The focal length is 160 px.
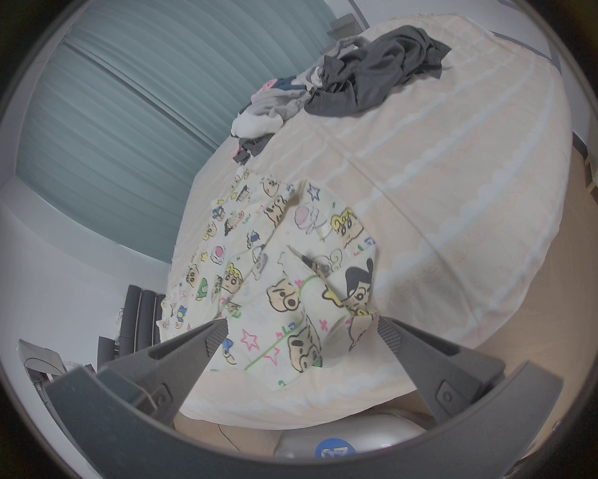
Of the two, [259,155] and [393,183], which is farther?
[259,155]

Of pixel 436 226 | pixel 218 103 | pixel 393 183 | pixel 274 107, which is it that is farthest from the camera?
pixel 218 103

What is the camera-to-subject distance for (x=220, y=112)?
1065 mm

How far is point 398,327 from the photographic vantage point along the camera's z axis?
0.073 meters

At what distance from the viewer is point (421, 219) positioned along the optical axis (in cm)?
12.7

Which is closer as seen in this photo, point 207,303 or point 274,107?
point 207,303

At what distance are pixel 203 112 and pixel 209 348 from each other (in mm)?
1633

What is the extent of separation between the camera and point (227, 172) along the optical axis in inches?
21.68

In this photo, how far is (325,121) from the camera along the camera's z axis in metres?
0.301

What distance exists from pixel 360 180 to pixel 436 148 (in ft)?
0.340

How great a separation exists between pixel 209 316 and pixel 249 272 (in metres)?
0.127

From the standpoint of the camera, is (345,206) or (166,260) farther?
(166,260)

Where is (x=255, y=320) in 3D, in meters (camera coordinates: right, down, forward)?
(-0.047, 0.088, 0.161)

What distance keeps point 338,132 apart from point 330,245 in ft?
0.731

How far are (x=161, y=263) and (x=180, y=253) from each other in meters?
1.860

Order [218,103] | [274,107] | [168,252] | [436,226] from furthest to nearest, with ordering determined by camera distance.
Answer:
[168,252] → [218,103] → [274,107] → [436,226]

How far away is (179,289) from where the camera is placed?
377mm

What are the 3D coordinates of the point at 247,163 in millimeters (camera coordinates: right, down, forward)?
(-156, -232, 454)

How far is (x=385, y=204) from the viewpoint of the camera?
0.155 metres

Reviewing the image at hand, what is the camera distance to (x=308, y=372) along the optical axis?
5.02 inches

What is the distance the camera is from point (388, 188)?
0.159 m

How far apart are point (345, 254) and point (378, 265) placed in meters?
0.034

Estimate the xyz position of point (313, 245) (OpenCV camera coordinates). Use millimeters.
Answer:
(17, 7, 180)
